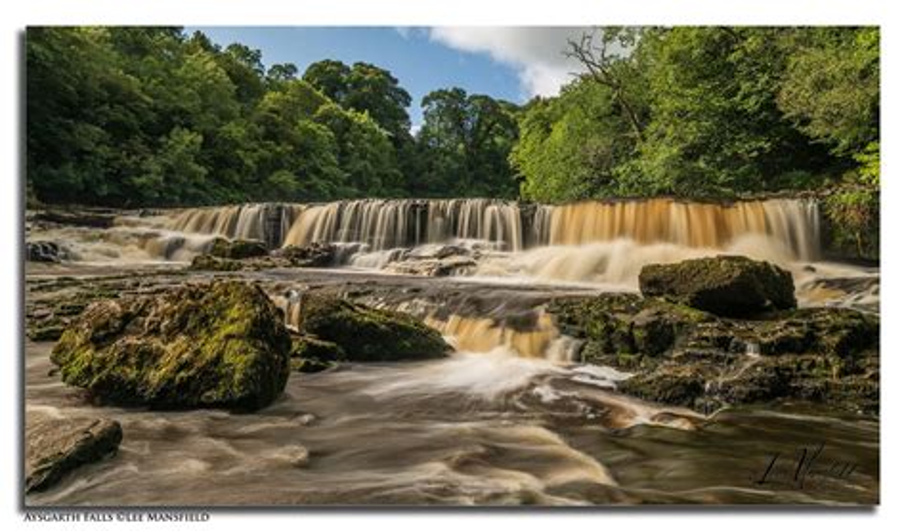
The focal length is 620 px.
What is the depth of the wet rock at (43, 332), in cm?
393.7
